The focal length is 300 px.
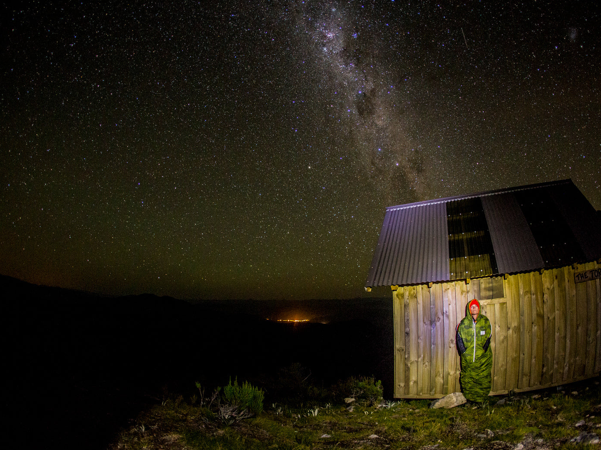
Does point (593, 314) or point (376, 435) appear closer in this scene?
point (376, 435)

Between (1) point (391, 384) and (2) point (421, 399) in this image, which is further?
(1) point (391, 384)

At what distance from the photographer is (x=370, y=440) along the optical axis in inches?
196

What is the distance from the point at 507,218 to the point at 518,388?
4420 mm

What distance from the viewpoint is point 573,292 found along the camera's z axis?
22.9 ft

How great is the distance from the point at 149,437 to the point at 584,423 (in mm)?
6282

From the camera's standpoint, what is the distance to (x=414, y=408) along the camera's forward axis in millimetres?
6706

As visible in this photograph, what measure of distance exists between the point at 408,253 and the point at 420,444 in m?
4.82

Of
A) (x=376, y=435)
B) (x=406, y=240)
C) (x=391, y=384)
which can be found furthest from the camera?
(x=391, y=384)

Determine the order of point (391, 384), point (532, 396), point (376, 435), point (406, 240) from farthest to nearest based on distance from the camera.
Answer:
point (391, 384) > point (406, 240) > point (532, 396) > point (376, 435)

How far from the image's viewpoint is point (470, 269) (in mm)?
7127

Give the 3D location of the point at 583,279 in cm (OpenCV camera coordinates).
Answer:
(700, 137, 701)

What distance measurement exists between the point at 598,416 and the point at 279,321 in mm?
36412

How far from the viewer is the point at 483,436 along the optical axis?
178 inches

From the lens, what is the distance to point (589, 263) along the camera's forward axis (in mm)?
7109

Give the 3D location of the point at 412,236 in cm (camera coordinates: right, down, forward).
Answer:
(352, 37, 916)

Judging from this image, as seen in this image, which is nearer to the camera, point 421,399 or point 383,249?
point 421,399

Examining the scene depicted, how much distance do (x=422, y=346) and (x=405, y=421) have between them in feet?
6.72

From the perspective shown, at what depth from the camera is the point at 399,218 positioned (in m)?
10.3

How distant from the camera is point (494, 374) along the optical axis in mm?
6883

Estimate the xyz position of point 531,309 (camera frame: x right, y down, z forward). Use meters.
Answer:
(5.59, 2.05, 6.91)

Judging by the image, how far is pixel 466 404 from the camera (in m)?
6.36

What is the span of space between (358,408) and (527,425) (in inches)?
150
